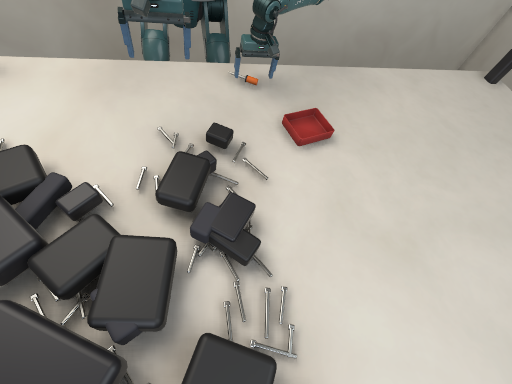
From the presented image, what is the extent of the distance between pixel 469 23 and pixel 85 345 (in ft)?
10.655

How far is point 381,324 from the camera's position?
595 millimetres

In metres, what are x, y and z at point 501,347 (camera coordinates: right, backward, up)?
(0.541, -0.612, -0.342)

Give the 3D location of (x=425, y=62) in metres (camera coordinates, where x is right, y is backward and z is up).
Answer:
(1.577, -2.586, 1.205)

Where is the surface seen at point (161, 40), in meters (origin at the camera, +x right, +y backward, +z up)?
(-0.394, -1.158, 0.631)

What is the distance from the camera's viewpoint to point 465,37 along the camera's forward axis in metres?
2.443

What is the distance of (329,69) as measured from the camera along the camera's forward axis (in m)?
1.105

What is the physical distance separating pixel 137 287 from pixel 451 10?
9.600 feet

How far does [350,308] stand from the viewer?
60.2 centimetres

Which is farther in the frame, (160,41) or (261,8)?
(160,41)

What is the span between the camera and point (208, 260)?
60.6 cm

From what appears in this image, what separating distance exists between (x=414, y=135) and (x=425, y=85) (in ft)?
1.162

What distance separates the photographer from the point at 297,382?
1.677 ft

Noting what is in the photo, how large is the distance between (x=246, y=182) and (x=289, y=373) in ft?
1.421

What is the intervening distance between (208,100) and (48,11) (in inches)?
60.24

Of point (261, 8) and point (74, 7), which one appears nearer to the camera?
point (261, 8)

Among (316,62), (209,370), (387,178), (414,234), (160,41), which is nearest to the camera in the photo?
(209,370)

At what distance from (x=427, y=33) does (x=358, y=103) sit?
1.964 m

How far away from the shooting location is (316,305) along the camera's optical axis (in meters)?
0.593

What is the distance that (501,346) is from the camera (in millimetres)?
613

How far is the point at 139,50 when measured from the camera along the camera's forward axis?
1946 mm

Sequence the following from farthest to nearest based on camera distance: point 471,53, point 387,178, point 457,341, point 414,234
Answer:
point 471,53 > point 387,178 > point 414,234 > point 457,341

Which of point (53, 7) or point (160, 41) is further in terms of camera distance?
point (53, 7)
